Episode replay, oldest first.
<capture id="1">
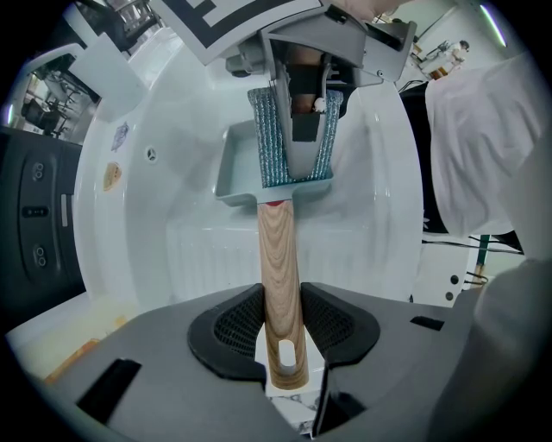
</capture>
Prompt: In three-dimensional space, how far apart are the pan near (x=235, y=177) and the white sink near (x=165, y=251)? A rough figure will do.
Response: It's about 154 mm.

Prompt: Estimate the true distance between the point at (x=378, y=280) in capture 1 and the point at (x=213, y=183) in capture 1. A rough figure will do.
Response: Around 329 mm.

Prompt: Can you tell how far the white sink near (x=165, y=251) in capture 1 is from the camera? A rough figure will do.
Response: Looks like 149 mm.

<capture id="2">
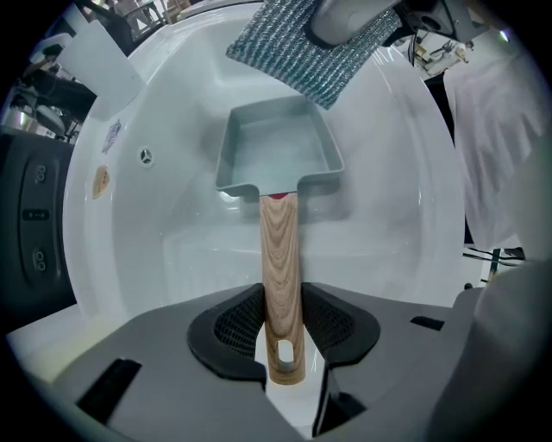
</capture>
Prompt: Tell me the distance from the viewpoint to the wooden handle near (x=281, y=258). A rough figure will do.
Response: 101 mm.

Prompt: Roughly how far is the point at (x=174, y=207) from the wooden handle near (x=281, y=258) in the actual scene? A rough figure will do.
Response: Approximately 166 mm.

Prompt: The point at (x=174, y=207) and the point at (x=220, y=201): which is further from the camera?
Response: The point at (x=220, y=201) is deeper.

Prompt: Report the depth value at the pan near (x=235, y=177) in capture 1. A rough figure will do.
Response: I'd estimate 194 mm.

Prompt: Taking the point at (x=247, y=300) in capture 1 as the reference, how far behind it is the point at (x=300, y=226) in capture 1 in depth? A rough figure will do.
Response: Roughly 114 mm farther from the camera.

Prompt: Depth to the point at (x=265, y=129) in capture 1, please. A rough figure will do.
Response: It's 103 mm away.

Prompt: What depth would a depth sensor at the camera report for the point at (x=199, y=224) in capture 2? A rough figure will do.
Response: That's 164 mm.

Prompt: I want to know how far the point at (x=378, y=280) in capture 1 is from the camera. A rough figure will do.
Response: Close to 160 mm.

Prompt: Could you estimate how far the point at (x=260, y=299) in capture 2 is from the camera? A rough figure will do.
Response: About 89 mm from the camera.

